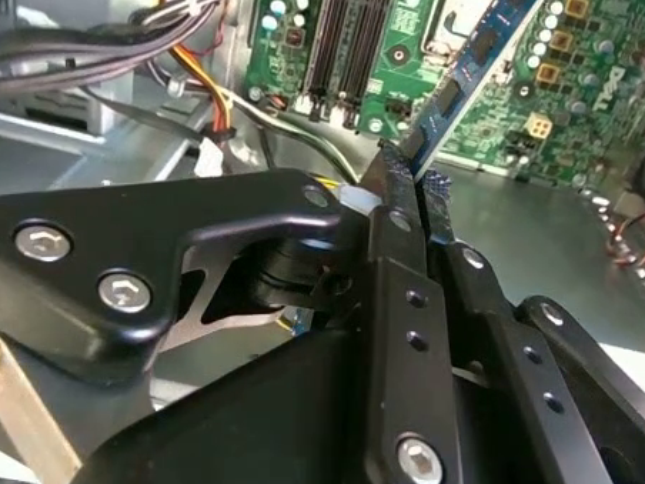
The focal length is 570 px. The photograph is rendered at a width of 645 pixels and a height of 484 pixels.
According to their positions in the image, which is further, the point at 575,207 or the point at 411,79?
the point at 575,207

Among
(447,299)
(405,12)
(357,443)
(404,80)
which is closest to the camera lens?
(357,443)

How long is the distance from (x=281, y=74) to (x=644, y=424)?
0.273 metres

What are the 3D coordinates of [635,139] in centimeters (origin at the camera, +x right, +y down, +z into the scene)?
(18.6, -6.1, 32.3)

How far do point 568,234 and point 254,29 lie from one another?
0.208 metres

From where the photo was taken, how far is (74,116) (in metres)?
0.350

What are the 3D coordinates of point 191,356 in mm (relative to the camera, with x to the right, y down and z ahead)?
(-65, 57, 292)

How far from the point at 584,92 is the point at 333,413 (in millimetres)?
300

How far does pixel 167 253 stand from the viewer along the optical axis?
0.276 ft

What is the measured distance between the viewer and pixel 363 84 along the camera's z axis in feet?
1.035

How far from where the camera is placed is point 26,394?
7.1cm

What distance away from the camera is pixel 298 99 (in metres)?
0.326

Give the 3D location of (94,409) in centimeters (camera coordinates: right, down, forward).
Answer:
(-2.8, 2.0, 7.1)

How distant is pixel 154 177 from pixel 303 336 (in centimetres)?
16.9

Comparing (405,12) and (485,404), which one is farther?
(405,12)

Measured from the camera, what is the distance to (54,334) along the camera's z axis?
71 mm

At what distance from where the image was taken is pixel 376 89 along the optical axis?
321 mm

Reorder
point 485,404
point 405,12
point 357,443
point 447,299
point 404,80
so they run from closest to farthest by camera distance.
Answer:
point 357,443 → point 485,404 → point 447,299 → point 405,12 → point 404,80

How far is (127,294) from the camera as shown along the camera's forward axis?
0.075m

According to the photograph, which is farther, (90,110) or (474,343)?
(90,110)

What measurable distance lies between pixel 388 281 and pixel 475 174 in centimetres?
27.2

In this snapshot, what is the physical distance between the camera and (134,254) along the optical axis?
81 millimetres
